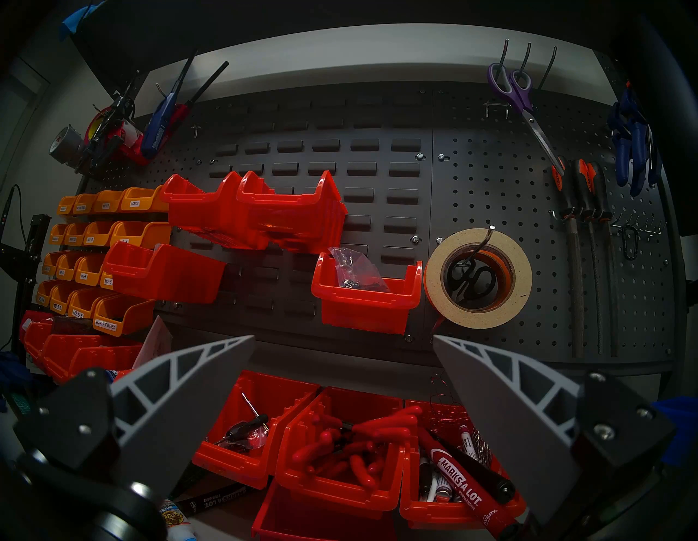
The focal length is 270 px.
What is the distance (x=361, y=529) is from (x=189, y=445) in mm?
310

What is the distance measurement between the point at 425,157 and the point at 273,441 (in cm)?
45.6

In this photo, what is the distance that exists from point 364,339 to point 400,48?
752mm

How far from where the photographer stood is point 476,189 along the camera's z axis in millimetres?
412

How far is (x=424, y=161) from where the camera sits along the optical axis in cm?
43.9

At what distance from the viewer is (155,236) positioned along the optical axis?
45.5cm

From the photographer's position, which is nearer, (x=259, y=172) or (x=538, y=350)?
(x=538, y=350)

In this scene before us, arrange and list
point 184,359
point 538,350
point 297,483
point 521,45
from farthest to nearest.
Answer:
point 521,45
point 538,350
point 297,483
point 184,359

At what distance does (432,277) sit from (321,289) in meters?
0.135

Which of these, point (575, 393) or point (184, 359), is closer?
point (575, 393)

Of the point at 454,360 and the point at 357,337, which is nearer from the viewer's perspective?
the point at 454,360

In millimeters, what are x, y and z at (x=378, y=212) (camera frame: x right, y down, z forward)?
(55, -92, 435)

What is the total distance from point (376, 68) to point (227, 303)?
0.676m

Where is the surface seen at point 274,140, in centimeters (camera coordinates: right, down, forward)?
(-14.0, -25.6, 51.1)

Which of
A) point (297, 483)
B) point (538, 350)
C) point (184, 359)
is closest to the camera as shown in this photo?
point (184, 359)

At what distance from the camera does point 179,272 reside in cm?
35.7

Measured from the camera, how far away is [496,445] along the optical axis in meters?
0.071

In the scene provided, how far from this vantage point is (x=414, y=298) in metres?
0.236

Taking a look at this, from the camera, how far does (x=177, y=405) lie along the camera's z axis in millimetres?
65

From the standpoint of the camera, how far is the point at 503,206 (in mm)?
398

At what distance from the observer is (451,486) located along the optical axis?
0.194 m

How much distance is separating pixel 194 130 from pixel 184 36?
0.295m

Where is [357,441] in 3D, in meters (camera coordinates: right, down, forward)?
(0.013, 0.170, 0.247)
